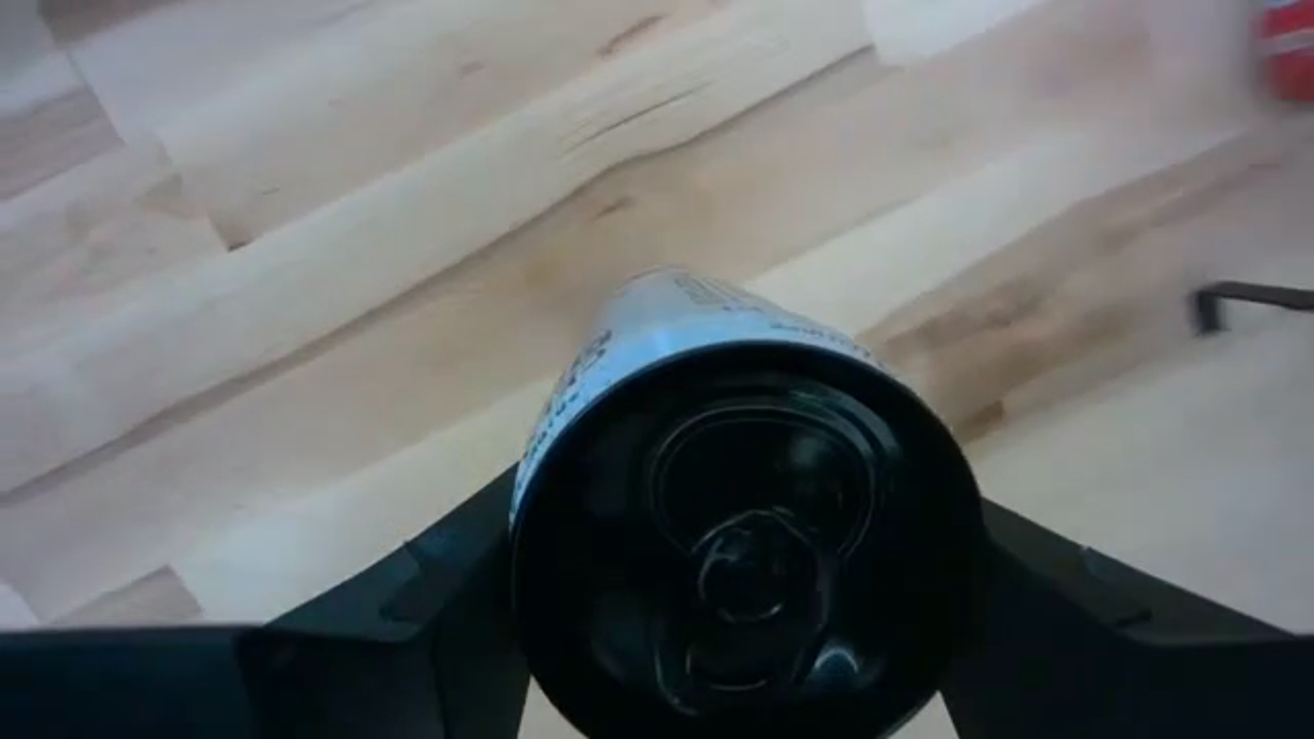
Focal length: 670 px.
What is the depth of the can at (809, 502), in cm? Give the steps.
True size ≈ 5.6 cm
Edge pixels: (514, 502), (978, 502)
Size in pixels = 978 - 514 = 464 px
Depth = focal length × true size / size in pixels = 670 × 5.6 / 464 = 8.1 cm
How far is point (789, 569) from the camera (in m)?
0.082
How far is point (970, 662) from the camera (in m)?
0.081
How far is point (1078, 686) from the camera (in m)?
0.063
